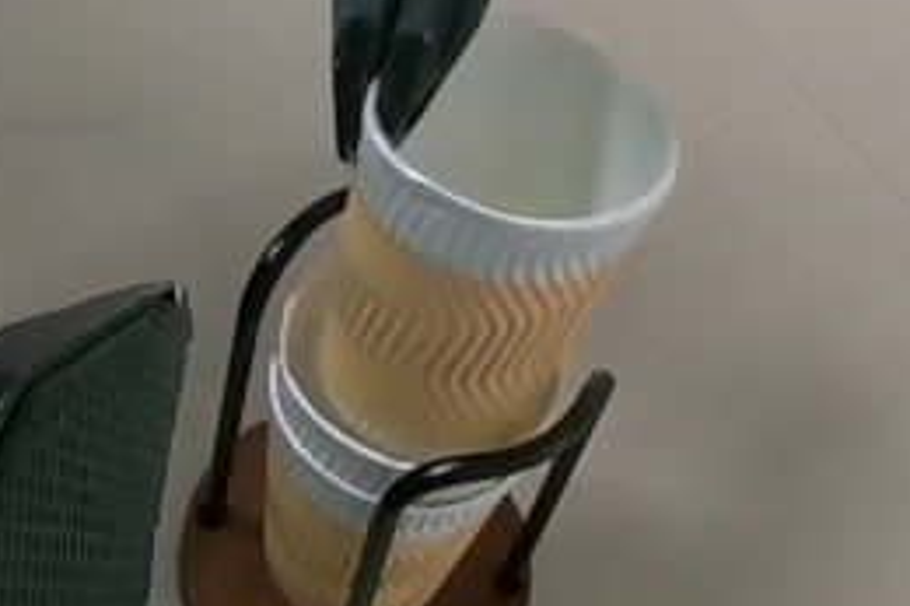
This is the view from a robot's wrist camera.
Operator: What depth would a depth sensor at the camera report for the cup near (491, 225)? Answer in a sentence.
Robot: As far as I can tell, the cup near (491, 225) is 273 mm from the camera.
Operator: For a 20 mm opening, is the cup near (491, 225) narrow enough? Yes or no?
Robot: No
Operator: Could you tell me how long the cup near (491, 225) is in the real world? Answer in a sentence.
Robot: The span of the cup near (491, 225) along its longest direction is 104 mm.
